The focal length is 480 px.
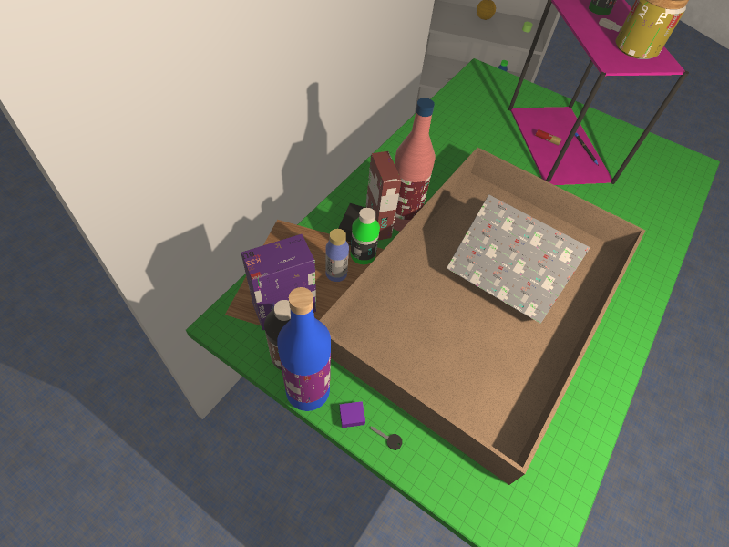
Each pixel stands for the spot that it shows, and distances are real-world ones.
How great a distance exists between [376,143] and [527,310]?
0.915 metres

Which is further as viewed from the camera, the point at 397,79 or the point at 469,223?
the point at 397,79

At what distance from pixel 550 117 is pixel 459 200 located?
436 mm

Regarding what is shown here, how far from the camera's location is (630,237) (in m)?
1.037

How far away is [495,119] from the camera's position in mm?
1313

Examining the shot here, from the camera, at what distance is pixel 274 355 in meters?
0.818

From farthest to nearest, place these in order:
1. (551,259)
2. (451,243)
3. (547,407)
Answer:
(451,243), (551,259), (547,407)

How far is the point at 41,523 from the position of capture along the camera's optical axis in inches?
54.33

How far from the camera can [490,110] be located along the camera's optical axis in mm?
1335

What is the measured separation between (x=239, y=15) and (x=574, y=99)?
36.90 inches

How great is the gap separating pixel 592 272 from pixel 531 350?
10.01 inches

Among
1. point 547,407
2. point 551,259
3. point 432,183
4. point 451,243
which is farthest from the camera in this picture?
point 432,183

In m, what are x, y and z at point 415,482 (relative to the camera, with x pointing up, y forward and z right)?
(-0.331, 0.767, 0.081)

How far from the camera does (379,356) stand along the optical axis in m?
0.886

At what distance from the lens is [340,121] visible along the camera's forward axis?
133.9 centimetres

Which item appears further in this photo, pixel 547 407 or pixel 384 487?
pixel 384 487

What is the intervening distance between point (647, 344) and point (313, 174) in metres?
0.912

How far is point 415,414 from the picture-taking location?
81.5cm

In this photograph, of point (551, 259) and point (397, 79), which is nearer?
point (551, 259)

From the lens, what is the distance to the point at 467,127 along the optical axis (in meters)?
1.287

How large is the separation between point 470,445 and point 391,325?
0.261 m

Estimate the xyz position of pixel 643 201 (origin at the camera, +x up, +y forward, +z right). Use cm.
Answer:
(17.5, 117.0, 67.4)

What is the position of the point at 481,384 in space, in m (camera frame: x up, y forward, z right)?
(-0.198, 0.867, 0.209)
